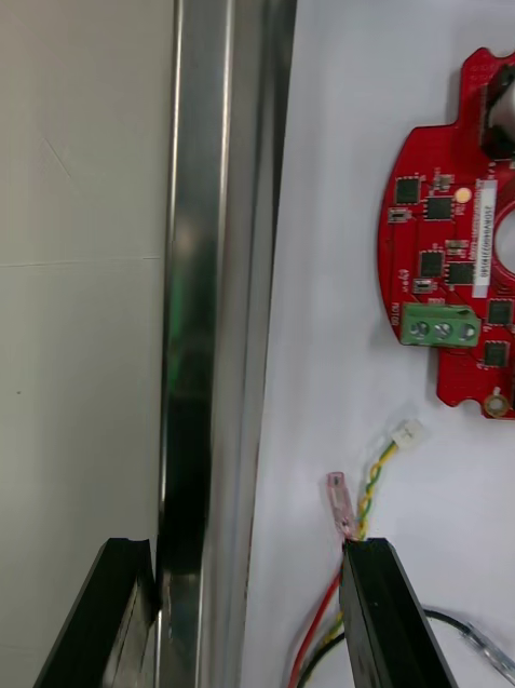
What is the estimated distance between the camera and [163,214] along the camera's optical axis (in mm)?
111

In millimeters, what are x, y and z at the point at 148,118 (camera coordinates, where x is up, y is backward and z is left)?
(57, -107, 28)

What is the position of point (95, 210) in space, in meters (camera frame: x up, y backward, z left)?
(0.036, -0.112, 0.043)

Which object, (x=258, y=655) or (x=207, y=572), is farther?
(x=258, y=655)

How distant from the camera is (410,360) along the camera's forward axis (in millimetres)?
116

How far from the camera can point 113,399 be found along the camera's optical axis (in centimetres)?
12.3

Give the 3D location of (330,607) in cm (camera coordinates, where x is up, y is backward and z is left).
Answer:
(-8.2, -13.2, -2.3)

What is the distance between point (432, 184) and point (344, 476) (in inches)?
3.20

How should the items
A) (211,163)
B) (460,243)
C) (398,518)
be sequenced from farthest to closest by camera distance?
1. (398,518)
2. (460,243)
3. (211,163)

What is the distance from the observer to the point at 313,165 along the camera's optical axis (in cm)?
10.6

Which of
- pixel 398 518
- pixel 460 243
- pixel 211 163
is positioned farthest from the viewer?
pixel 398 518

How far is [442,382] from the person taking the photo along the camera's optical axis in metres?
0.11

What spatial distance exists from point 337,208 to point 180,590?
0.10 metres

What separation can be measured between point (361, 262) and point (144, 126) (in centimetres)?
6.6

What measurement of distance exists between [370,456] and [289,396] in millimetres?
29

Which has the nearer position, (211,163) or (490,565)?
(211,163)

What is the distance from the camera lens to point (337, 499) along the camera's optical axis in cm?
12.4

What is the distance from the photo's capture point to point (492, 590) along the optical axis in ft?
0.42

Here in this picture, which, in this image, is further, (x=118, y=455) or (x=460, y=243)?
(x=118, y=455)

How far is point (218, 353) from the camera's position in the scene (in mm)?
86

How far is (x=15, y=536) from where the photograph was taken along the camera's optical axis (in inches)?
5.25

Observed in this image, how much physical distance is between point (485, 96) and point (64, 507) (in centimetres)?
16.0

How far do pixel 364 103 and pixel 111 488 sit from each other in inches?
5.01
